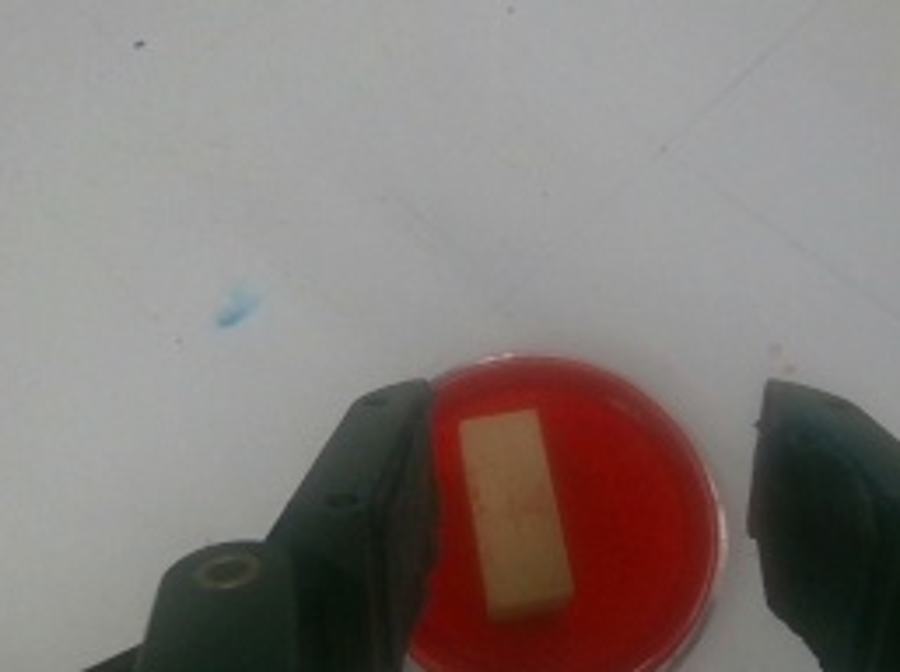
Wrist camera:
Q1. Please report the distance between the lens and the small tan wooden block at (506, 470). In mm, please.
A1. 139 millimetres.

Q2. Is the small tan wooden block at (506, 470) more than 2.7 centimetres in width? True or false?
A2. False.

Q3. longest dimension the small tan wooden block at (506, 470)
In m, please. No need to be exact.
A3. 0.04 metres.

